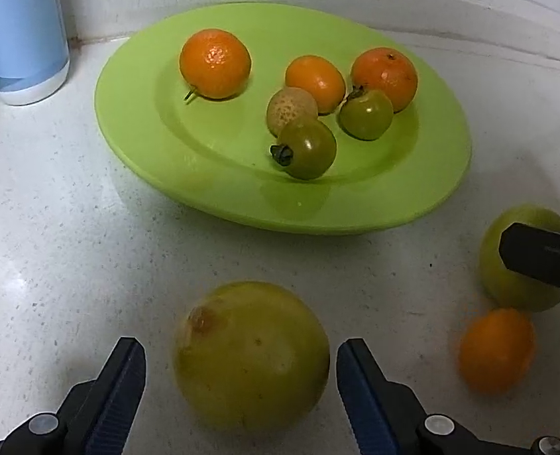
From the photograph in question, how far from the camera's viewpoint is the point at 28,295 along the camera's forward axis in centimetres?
14.5

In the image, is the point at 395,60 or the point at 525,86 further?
the point at 525,86

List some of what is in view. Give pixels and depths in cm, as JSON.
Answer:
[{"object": "yellow-green fruit", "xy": [252, 356], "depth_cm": 10.2}, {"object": "green plate", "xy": [431, 197], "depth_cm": 18.7}, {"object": "loose orange", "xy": [496, 351], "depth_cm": 13.4}]

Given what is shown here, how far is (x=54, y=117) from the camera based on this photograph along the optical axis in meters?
0.213

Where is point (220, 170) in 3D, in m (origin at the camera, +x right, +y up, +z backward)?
(-0.027, 0.026, -0.184)

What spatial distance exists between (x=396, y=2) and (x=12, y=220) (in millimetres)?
347

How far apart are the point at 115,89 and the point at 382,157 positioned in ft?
0.499

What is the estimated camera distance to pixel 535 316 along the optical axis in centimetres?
17.6

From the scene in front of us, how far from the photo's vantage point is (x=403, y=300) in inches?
6.75

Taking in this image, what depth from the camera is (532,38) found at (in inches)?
15.16

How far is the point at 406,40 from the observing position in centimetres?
33.4

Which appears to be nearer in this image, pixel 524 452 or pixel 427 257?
pixel 524 452

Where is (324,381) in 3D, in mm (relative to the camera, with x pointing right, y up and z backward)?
(14, -46, -115)

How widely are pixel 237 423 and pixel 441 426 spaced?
57 mm

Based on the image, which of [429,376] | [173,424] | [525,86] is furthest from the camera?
[525,86]

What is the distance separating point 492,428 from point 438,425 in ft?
0.312

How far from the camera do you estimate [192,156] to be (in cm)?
18.8

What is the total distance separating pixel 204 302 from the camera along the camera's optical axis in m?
0.112
